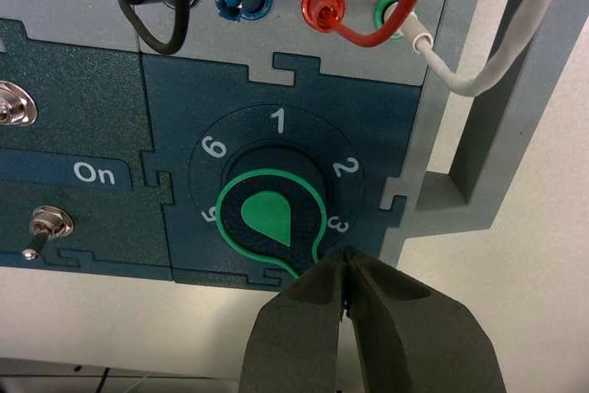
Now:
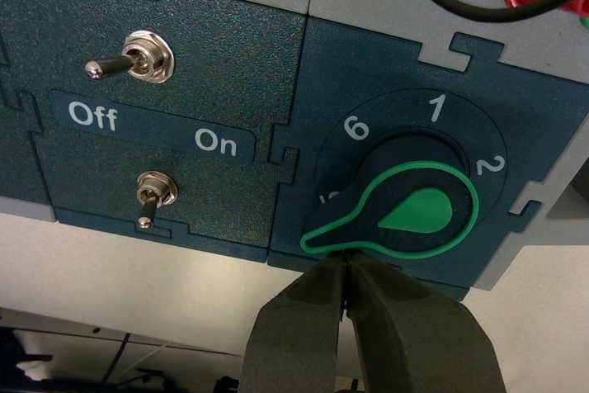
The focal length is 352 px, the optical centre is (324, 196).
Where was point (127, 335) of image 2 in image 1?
[106, 370]
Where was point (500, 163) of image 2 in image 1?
[354, 164]
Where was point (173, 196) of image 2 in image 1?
[68, 226]
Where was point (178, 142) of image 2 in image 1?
[60, 177]
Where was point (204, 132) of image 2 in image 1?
[81, 165]
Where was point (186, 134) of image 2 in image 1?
[65, 169]
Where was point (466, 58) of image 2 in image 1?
[291, 73]
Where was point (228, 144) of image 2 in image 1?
[106, 173]
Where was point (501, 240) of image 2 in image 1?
[382, 236]
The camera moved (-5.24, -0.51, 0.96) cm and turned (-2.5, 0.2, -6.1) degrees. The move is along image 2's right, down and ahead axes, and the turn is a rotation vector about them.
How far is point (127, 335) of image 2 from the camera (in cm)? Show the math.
Same point in image 1: (106, 370)
Lens distortion: small
Without the rotation = (106, 370) rotated by (2.5, -0.2, 6.1) degrees = (92, 328)
Shift in x = 92 - 127 = -35 px
Pixels from centre = 92 - 324 = -232 px
Depth = (focal length * move right - pixels from centre * move ahead) / shift = (352 * (-5.24) - (-232) * 0.96) / (-35) = (-1844.48 - (-222.72)) / (-35) = -1621.76 / (-35) = 46.3 cm
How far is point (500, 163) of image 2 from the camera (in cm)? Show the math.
Same point in image 1: (354, 164)
Lens distortion: small
Without the rotation = (354, 164) rotated by (2.5, -0.2, 6.1) degrees = (357, 152)
Shift in x = 357 - 500 = -143 px
Pixels from centre = 357 - 324 = 33 px
Depth = (focal length * move right - pixels from centre * move ahead) / shift = (352 * (-5.24) - 33 * 0.96) / (-143) = (-1844.48 - 31.68) / (-143) = -1876.16 / (-143) = 13.1 cm
